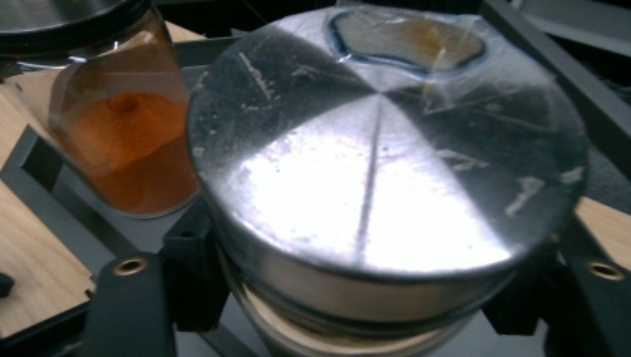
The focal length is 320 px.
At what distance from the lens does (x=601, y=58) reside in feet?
5.933

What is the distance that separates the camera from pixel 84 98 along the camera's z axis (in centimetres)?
13.7

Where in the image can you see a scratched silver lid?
(387, 179)

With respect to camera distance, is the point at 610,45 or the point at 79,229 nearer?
the point at 79,229

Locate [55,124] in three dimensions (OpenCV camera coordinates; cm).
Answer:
(-11.6, -2.4, 14.3)

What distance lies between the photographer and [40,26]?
11.7 cm

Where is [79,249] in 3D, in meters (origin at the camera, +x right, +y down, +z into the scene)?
(-0.117, 0.035, 0.160)

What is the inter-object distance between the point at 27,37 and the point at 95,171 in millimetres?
69

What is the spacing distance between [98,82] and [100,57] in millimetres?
11

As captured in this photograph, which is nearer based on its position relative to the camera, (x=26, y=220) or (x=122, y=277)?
(x=122, y=277)

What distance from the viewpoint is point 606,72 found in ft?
5.921

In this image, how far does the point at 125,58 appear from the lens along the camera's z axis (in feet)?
0.448

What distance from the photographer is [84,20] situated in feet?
0.396

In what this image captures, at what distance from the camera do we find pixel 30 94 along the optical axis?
13.2 centimetres

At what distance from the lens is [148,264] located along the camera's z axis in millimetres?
65

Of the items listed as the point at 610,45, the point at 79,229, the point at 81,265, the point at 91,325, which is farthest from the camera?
the point at 610,45

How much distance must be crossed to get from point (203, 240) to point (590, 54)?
2.494 meters

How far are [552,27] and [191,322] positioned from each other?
2178mm
